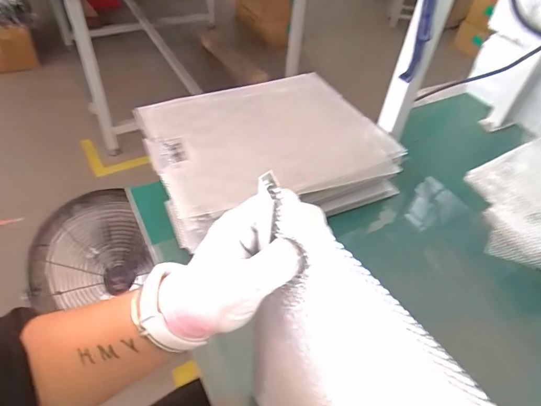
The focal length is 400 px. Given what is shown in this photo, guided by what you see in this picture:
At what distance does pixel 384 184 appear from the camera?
649mm

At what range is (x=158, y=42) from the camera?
7.891ft

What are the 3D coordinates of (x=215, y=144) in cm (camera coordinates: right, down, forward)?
(-8.6, -9.2, 62.6)

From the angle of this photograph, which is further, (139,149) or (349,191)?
(139,149)

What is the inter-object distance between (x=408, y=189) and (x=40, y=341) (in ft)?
3.221

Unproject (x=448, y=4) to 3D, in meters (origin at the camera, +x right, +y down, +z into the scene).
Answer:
(0.227, -0.253, 0.513)

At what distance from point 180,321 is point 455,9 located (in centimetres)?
275.6

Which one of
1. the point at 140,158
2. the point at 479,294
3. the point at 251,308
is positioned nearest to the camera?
the point at 251,308

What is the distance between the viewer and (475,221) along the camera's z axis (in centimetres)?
72.0

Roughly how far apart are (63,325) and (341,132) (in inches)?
18.73

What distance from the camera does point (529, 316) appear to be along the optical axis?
2.178 feet

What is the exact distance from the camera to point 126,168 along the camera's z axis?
1.749 m

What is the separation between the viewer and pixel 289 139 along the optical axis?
644 millimetres

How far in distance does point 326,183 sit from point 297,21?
1349 millimetres

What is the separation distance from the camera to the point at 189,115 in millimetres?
681

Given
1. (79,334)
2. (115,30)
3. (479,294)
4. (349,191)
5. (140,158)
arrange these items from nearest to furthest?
(79,334) < (349,191) < (479,294) < (140,158) < (115,30)

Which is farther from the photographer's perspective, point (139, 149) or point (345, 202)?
point (139, 149)

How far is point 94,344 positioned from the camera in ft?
1.039

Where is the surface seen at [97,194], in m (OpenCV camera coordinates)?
(-0.458, -0.021, 1.064)

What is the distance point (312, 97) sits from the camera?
0.707 m

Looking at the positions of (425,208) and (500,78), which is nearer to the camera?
(500,78)

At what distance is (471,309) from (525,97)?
0.428m

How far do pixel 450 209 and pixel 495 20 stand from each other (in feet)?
1.464
